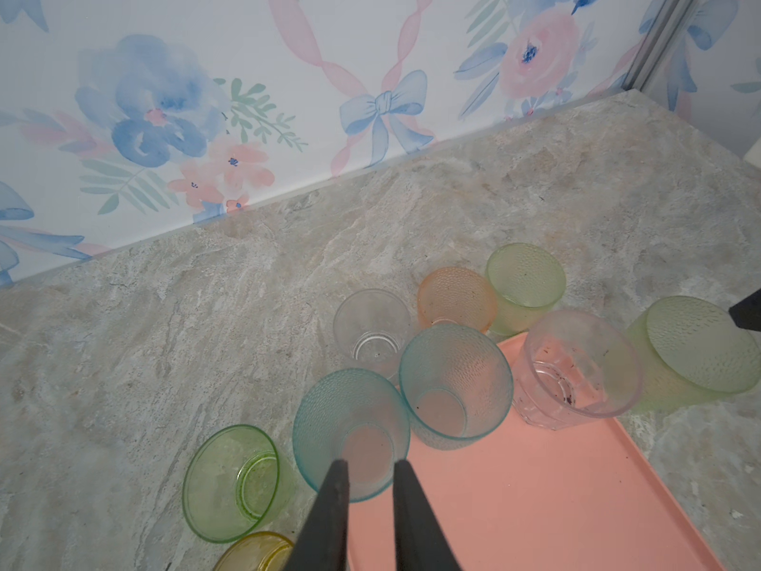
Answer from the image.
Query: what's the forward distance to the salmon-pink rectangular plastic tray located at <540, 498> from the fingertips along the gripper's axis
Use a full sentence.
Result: Ignoring sideways offset, the salmon-pink rectangular plastic tray located at <540, 498> is ahead of the fingertips along the gripper's axis by 11.4 centimeters.
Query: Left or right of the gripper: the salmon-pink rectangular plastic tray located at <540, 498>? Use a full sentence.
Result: Aligning the TCP with the salmon-pink rectangular plastic tray located at <540, 498> requires a shift to the right.
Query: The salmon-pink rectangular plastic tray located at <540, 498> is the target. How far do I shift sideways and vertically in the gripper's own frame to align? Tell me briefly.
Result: Shift 15.0 centimeters to the right and 19.1 centimeters down.
